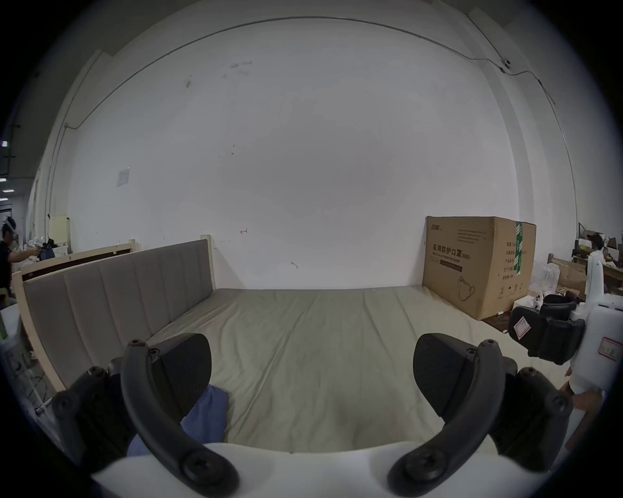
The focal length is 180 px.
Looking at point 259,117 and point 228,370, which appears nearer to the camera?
point 228,370

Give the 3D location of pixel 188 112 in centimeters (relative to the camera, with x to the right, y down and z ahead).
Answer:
(-102.9, -114.4, 102.0)

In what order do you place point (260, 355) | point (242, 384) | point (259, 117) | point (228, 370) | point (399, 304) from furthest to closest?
point (259, 117)
point (399, 304)
point (260, 355)
point (228, 370)
point (242, 384)

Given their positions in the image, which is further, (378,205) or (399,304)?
(378,205)

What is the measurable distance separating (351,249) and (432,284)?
2.030 feet

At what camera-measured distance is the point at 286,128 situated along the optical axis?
3.475 feet

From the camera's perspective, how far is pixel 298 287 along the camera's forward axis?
1.21m

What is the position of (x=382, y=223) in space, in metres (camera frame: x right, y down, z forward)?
(0.462, -0.175, 1.146)

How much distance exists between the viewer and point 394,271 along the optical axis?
1188 mm

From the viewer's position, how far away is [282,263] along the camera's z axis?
1188 mm

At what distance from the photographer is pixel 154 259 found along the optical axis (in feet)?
2.03

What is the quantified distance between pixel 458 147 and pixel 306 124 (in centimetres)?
120.9

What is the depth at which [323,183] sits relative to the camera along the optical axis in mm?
1114

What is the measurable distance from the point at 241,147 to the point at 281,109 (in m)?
0.39

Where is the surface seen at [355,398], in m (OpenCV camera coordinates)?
(0.111, 0.379, 0.362)

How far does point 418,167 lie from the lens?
1077 mm

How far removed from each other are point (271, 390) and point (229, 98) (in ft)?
5.74

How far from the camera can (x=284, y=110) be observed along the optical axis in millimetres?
1038

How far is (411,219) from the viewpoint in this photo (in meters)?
1.14

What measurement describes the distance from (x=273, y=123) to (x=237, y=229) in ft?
2.53

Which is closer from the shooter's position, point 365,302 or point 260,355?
point 260,355

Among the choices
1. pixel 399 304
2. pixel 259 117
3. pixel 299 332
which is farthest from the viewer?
pixel 259 117

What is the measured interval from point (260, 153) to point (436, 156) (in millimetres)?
1268
